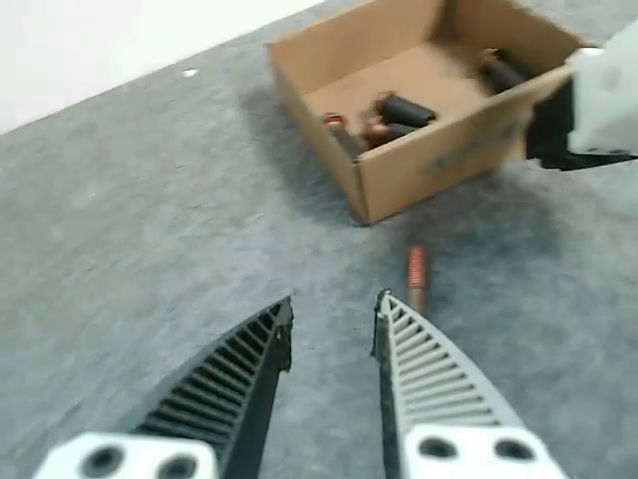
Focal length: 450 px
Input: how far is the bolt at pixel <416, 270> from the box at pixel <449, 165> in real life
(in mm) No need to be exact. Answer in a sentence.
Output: From the box at pixel <449, 165> to the bolt at pixel <416, 270> it is 66 mm.
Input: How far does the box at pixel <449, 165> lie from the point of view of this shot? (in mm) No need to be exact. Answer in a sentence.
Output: Measured from the camera, the box at pixel <449, 165> is 255 mm away.
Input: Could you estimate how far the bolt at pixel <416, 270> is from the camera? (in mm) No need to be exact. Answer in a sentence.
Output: The bolt at pixel <416, 270> is at a depth of 234 mm.
